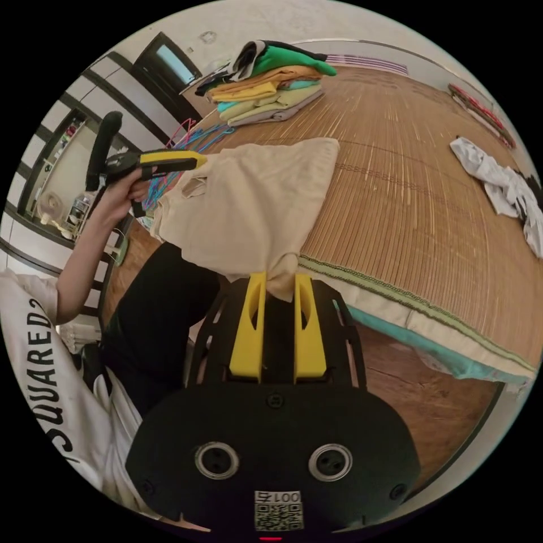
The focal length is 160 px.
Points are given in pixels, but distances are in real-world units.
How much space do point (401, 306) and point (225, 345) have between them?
21.7 centimetres

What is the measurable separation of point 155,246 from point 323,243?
6.808ft

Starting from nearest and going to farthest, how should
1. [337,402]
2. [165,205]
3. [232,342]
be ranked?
1. [337,402]
2. [232,342]
3. [165,205]

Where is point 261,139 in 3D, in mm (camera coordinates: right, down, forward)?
(-33, -410, 369)

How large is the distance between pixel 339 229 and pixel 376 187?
0.120 metres

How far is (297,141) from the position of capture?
0.316 metres

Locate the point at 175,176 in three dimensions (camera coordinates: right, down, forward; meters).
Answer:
(-0.389, -0.400, 0.484)

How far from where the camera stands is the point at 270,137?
1.184ft

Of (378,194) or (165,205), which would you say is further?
(165,205)

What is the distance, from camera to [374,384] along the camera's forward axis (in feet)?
2.012

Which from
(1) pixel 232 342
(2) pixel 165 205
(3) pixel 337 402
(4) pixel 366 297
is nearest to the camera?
(3) pixel 337 402

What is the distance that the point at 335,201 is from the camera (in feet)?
0.766

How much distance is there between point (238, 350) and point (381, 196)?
29.9cm

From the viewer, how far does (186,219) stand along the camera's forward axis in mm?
345

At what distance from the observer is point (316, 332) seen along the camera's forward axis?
0.242ft

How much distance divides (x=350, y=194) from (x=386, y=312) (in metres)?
0.196

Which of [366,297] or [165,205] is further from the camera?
[165,205]

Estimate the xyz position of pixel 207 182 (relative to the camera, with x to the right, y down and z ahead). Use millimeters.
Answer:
(-163, -235, 335)

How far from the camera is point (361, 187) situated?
0.226 meters

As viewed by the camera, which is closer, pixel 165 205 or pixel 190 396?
pixel 190 396

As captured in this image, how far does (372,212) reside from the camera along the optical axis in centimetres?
20.8

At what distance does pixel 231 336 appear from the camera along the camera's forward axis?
0.072 m

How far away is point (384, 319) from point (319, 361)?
16.8cm
